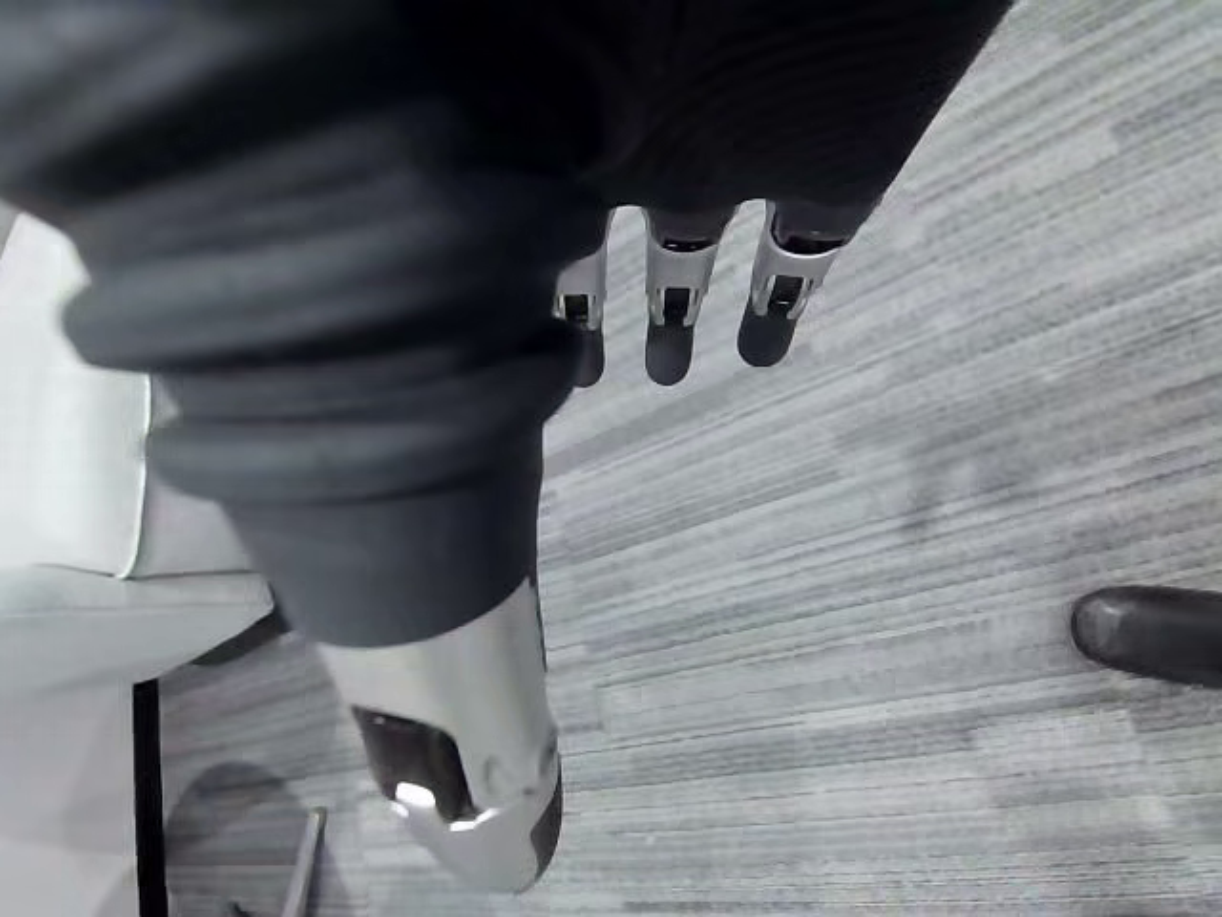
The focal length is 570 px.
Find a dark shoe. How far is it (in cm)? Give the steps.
Location: (1159, 631)
Edges: (1143, 675), (1153, 588)
Apparent size = √((1153 - 1143)² + (675 - 588)²) = 88 px
Actual size ≈ 6.6 cm
Depth = focal length × actual size / apparent size = 570 × 6.6 / 88 = 42.8 cm
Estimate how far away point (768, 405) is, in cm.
62.2
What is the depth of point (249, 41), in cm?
3.2
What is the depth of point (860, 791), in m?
0.531
